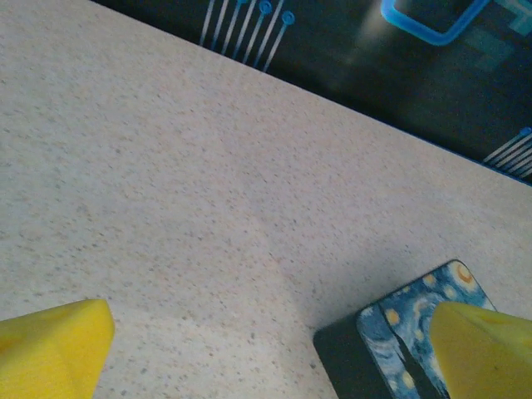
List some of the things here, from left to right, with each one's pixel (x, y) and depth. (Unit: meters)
starry night box: [383, 350]; 0.254 m
black desk mat: [455, 76]; 0.540 m

